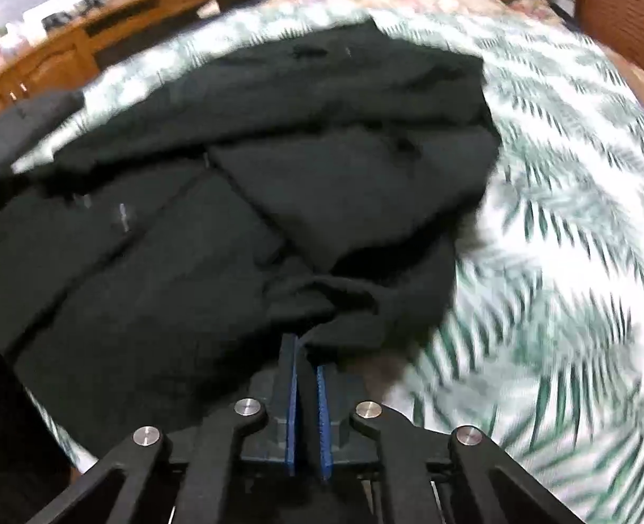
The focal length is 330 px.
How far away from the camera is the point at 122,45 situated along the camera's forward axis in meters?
1.065

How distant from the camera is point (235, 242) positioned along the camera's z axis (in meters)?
0.178

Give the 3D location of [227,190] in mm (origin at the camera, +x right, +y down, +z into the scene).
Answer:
(-64, -49, 213)

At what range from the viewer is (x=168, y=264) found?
0.174 meters

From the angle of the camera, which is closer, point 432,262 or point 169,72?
point 432,262

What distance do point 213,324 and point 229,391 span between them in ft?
0.104

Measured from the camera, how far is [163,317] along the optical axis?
0.147m

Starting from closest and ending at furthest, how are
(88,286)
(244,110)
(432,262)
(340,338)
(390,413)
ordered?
(390,413) < (340,338) < (432,262) < (88,286) < (244,110)

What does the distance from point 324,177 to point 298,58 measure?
1.128ft

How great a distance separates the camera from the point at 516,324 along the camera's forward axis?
0.426 feet

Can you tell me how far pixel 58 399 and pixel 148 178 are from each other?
0.609ft

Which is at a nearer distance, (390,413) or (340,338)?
(390,413)

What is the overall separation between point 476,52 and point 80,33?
1.454 m

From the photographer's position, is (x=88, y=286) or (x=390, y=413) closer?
(x=390, y=413)

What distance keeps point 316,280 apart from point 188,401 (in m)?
0.080

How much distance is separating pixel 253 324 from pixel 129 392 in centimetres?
7.4

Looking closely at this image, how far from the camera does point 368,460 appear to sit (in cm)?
6.5

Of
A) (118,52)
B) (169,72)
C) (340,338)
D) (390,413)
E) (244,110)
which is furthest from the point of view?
(118,52)

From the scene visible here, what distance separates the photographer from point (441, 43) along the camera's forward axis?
46.2 centimetres

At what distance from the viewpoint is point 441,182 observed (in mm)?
181

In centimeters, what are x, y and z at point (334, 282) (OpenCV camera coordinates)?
(0.5, 0.9, 13.7)

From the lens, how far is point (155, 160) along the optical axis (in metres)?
0.247

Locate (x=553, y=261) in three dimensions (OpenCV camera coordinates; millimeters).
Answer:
(136, 0, 156)
